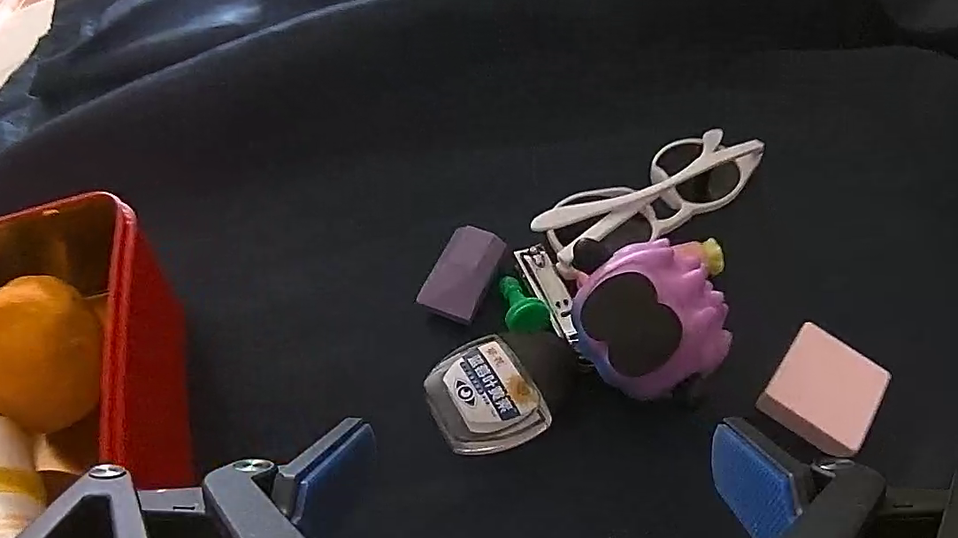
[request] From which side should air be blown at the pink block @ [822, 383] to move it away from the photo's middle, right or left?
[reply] Left
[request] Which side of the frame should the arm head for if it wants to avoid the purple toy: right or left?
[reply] Left
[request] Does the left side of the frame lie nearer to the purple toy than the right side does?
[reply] No
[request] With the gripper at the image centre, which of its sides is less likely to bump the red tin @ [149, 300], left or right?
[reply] Right
